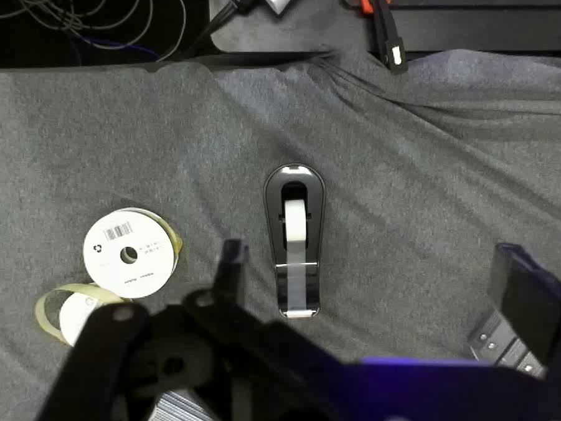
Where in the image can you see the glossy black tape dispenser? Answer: (315,240)
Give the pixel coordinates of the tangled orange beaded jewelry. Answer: No tangled orange beaded jewelry in view, so I can't say.
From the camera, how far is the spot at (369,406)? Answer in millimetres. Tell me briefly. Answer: The distance between the lens and the spot at (369,406) is 73 mm.
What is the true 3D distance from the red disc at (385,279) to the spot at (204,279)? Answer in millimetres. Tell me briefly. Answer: I don't see a red disc.
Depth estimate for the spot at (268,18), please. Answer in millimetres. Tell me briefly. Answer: In this image, the depth of the spot at (268,18) is roughly 480 mm.
